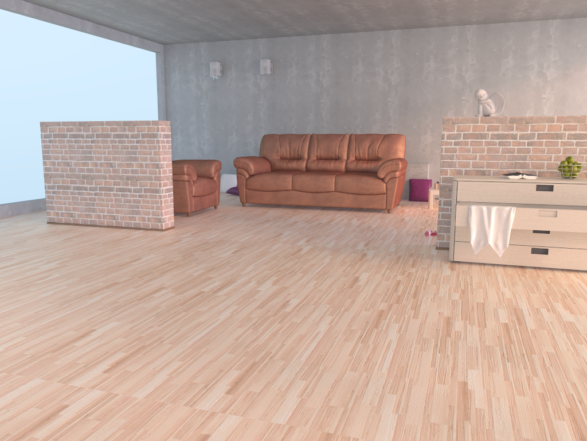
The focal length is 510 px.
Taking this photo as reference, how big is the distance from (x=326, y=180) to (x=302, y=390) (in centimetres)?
465

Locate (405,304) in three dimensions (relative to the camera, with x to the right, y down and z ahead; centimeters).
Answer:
(61, 45, 277)

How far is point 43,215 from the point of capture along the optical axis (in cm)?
599

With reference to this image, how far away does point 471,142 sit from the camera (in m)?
3.94

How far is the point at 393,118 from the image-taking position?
7653 mm

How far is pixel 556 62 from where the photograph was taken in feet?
22.5

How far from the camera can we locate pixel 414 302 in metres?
2.79

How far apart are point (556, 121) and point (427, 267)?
1459 mm

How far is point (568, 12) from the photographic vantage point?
6.41 meters

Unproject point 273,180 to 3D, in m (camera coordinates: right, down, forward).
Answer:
(-0.25, -0.51, 6.52)

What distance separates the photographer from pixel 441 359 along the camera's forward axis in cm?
207

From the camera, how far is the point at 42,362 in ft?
6.69

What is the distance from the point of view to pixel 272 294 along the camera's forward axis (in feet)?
9.60

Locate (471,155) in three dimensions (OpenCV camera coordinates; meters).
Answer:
(1.39, -0.51, 3.96)

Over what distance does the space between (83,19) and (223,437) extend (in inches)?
267

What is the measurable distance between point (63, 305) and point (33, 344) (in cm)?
53

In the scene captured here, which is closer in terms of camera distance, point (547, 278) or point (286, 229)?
point (547, 278)

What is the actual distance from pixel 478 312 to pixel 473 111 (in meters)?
5.33

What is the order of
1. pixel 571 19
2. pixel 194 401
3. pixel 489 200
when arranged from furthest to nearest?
pixel 571 19, pixel 489 200, pixel 194 401

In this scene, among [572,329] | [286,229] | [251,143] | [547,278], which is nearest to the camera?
[572,329]

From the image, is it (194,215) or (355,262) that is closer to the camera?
(355,262)

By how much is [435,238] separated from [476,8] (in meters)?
3.36

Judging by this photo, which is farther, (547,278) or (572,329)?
(547,278)
